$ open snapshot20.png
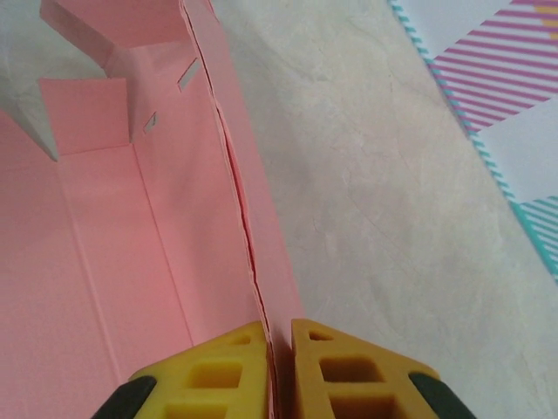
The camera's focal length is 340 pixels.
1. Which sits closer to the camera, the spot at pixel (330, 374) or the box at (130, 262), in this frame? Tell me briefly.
The spot at pixel (330, 374), I think.
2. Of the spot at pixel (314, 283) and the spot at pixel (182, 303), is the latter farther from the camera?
No.
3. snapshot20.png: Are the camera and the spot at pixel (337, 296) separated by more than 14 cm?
Yes.
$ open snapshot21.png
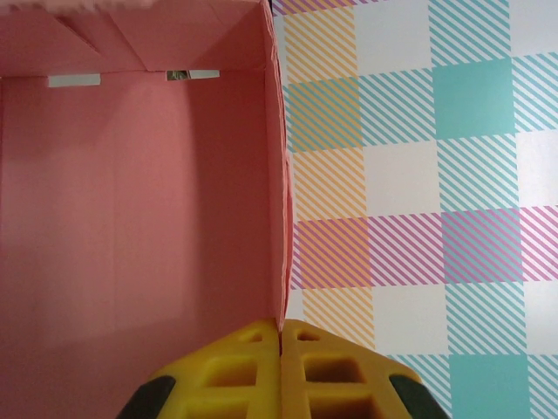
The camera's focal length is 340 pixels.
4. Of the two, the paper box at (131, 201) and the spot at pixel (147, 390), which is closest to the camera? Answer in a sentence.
It looks like the spot at pixel (147, 390) is nearer.
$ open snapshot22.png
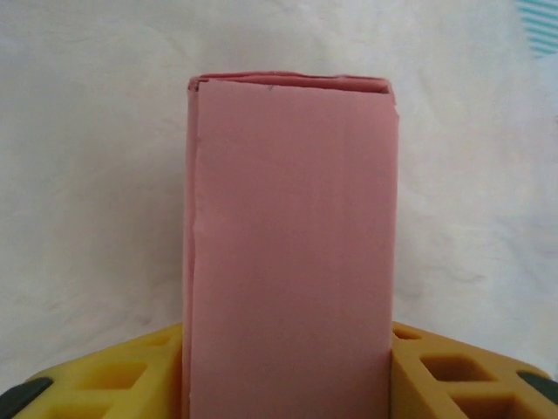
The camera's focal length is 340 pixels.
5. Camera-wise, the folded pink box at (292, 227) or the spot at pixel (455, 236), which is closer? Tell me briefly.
The folded pink box at (292, 227), I think.
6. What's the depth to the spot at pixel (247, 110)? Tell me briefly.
Estimated at 6.6 cm.
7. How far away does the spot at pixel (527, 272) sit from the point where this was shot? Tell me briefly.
36.6 cm, roughly.
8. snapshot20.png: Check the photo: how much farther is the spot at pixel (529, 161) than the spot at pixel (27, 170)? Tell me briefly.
Just about 15.0 cm.
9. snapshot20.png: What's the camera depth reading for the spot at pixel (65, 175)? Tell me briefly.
18.0 cm from the camera.
